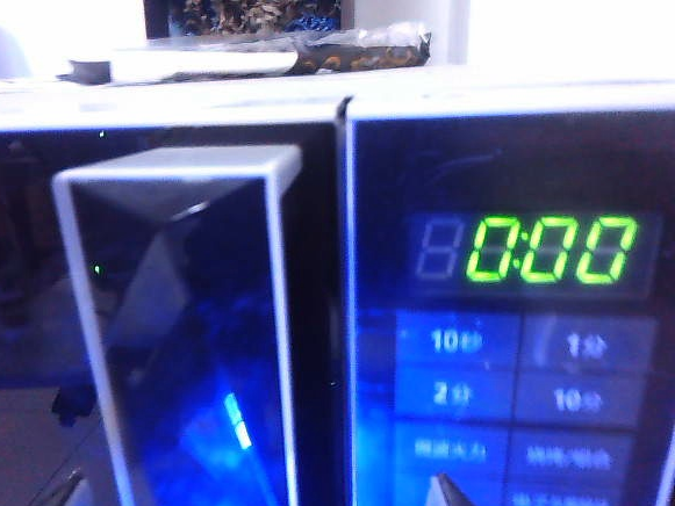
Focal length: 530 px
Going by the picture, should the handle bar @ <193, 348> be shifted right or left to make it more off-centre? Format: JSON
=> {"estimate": "left"}
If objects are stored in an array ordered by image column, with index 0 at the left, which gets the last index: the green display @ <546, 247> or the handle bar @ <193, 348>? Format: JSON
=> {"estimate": "the green display"}
